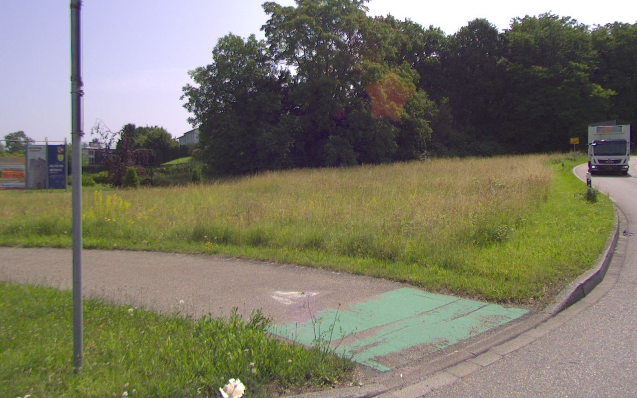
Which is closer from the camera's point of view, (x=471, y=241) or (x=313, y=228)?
(x=471, y=241)

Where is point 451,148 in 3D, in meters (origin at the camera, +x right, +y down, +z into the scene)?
(19.78, -7.22, 64.58)

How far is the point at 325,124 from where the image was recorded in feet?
145

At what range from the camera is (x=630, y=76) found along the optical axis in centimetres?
6699

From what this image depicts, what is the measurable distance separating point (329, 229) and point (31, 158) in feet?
122

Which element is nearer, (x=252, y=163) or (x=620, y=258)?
(x=620, y=258)

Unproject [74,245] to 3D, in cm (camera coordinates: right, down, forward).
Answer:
(-521, 95, 931)

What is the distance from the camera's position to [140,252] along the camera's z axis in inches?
342

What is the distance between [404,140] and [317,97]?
55.8 ft

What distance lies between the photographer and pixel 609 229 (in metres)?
8.73

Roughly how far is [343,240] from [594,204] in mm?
9344

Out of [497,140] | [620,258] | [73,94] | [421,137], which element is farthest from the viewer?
[497,140]

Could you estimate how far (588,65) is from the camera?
63.3 meters

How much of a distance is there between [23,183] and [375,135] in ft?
107

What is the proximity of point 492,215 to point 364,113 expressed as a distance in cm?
3699

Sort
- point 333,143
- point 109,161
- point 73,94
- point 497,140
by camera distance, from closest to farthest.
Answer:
1. point 73,94
2. point 109,161
3. point 333,143
4. point 497,140

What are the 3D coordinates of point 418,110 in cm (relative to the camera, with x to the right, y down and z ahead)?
(1337, -1138, 5784)

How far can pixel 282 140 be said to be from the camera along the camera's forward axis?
142ft

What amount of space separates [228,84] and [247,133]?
5490 mm

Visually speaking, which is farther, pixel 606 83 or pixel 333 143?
pixel 606 83

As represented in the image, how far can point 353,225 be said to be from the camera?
886cm

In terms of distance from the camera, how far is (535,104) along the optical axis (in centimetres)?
6610

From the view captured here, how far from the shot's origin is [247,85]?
45.5 m
